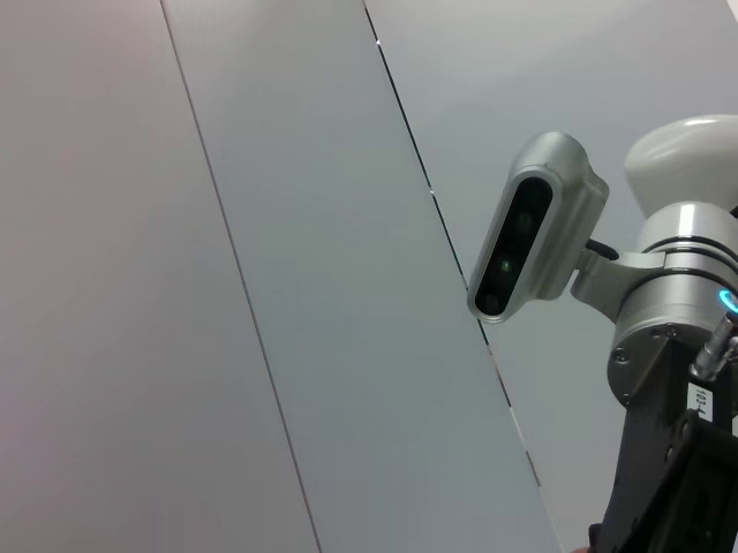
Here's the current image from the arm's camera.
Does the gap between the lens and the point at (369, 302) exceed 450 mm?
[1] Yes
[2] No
[1] Yes
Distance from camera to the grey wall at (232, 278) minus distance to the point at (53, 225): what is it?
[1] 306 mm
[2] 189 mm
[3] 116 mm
[3] 116 mm
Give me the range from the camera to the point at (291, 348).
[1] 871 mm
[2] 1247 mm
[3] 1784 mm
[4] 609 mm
[4] 609 mm
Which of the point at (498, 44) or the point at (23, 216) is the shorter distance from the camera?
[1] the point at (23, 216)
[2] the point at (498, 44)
[1] the point at (23, 216)
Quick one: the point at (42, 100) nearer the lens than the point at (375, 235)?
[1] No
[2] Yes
[2] Yes
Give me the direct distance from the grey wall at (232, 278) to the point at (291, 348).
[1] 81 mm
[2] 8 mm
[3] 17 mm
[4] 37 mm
[1] 81 mm
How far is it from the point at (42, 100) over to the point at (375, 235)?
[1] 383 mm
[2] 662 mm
[1] 383 mm
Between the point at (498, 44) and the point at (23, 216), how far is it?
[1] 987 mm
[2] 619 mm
[2] 619 mm
